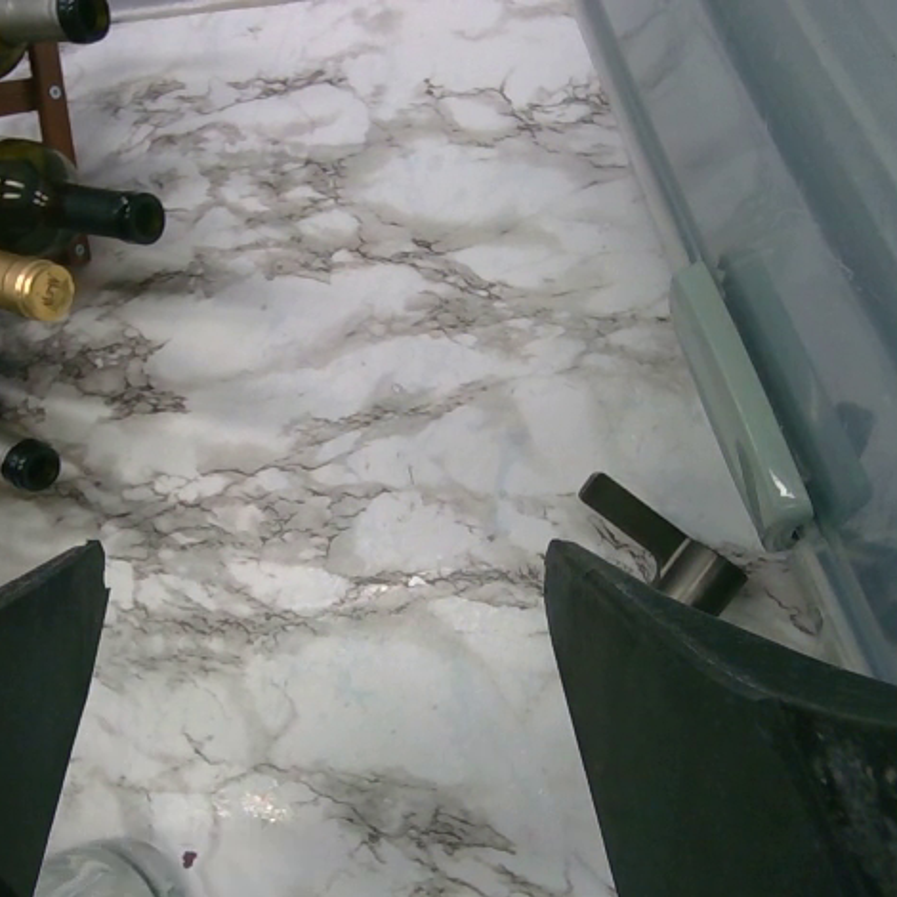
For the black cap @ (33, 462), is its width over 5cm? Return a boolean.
false
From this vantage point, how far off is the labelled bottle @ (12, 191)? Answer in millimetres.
453mm
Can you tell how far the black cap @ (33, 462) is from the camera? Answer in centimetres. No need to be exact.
40cm
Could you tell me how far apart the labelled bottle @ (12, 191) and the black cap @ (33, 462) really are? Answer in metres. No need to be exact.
0.18m
